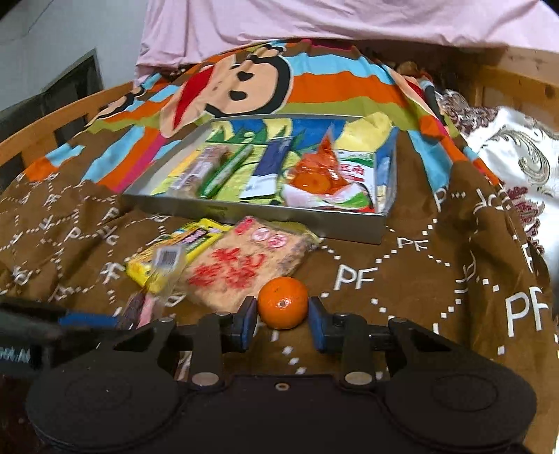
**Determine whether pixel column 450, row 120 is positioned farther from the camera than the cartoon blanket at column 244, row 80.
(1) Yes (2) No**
2

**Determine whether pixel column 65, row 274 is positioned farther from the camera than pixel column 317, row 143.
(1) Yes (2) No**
2

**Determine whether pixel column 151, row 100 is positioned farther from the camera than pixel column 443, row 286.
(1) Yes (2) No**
1

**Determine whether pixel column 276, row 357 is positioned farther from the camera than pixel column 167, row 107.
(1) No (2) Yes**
1

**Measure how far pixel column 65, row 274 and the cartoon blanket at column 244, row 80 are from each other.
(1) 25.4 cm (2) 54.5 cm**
2

